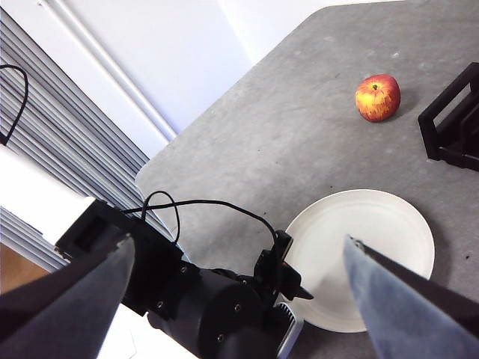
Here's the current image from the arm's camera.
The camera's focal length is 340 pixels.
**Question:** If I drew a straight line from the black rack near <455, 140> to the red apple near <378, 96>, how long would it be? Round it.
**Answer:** 5 inches

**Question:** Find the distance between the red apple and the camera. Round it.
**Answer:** 21 inches

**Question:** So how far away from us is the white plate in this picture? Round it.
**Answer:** 18 inches

